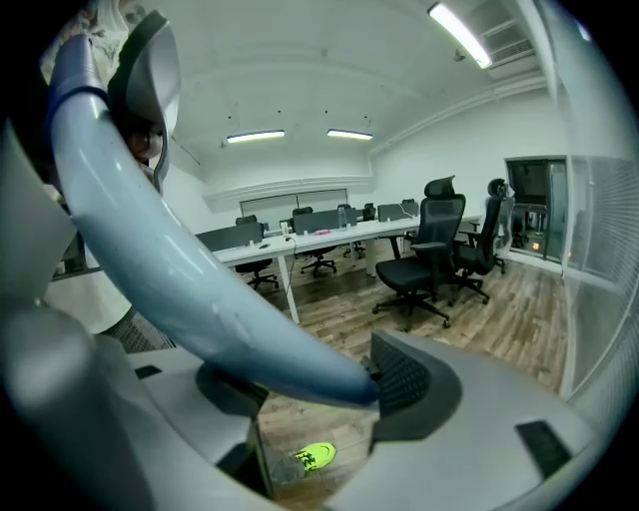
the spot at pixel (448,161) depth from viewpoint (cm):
234.0
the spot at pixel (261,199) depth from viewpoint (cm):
433.3
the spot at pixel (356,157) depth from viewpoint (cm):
435.8
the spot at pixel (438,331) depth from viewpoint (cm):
98.6
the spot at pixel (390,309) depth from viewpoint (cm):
140.8
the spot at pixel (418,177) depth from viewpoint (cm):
317.8
